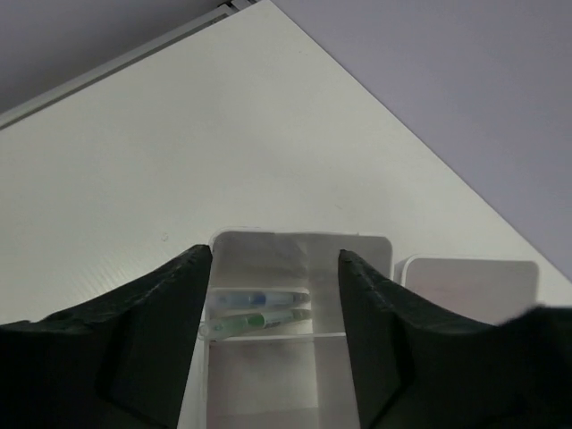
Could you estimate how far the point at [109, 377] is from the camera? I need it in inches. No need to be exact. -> 3 inches
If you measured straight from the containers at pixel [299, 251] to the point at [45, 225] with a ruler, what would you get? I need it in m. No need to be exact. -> 0.21 metres
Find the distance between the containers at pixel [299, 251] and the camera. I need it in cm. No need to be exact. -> 18 centimetres
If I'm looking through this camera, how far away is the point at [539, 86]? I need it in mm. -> 288 millimetres
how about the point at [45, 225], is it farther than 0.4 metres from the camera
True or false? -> false
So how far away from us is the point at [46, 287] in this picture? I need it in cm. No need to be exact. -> 25 centimetres
